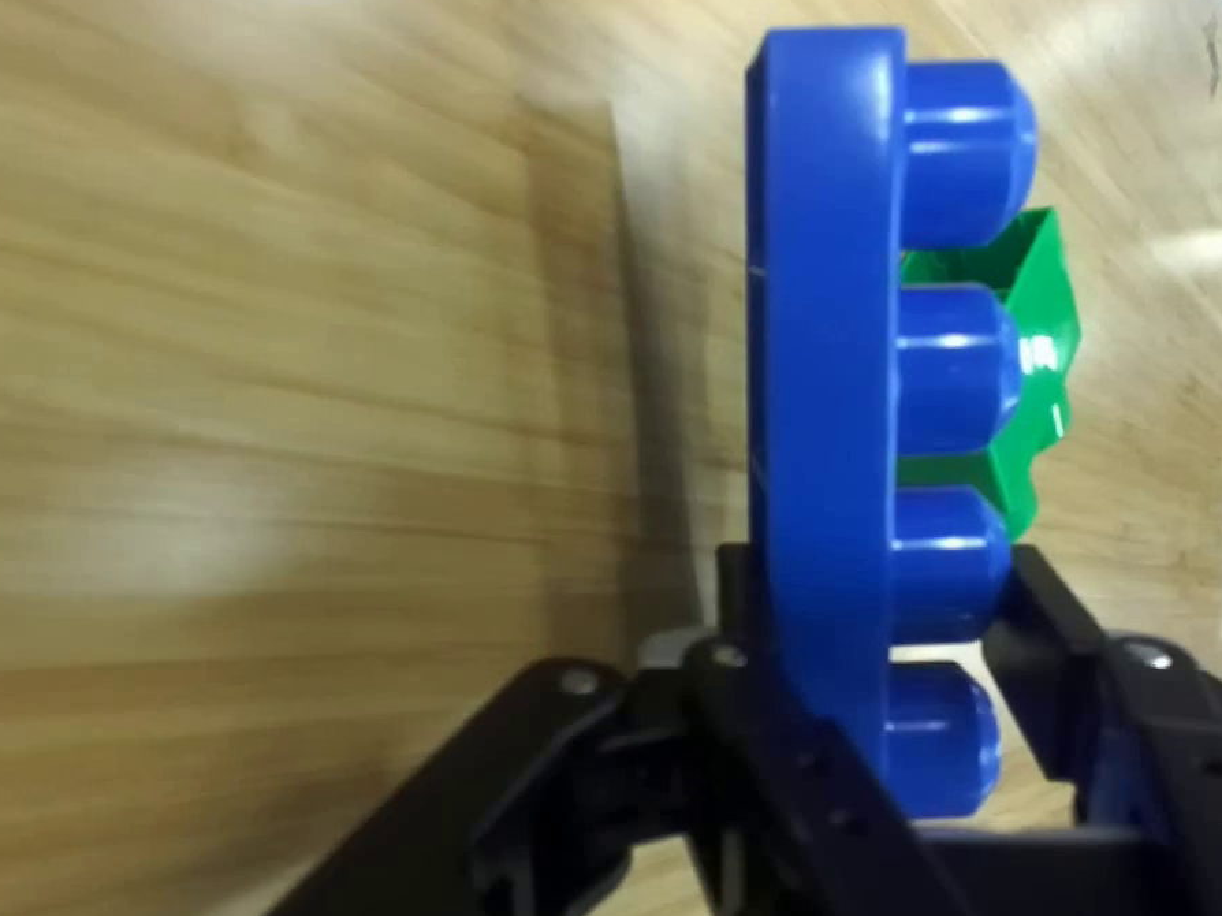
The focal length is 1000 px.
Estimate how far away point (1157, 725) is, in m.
0.104
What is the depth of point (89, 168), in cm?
9.3
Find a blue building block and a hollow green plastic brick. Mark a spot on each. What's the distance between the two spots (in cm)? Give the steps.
Blue building block: pixel (889, 140), depth ≈ 12.6 cm
Hollow green plastic brick: pixel (1016, 267), depth ≈ 22.1 cm
Difference across the image ≈ 4.6 cm
Depth difference = 22.1 − 12.6 = 9.5 cm
Straight-line distance = √(difference across the image² + depth difference²) = √(4.6² + 9.5²) = 10.6 cm
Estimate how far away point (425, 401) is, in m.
0.126
